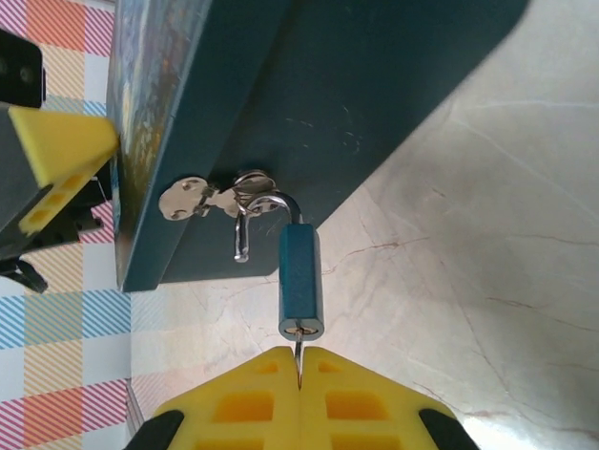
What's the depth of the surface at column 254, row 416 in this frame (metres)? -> 0.073
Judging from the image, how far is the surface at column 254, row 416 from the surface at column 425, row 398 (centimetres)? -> 3.3
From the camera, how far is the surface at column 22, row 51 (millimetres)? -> 224
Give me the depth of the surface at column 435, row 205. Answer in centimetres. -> 11.3
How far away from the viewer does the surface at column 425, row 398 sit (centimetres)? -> 6.6
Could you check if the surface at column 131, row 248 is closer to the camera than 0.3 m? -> Yes
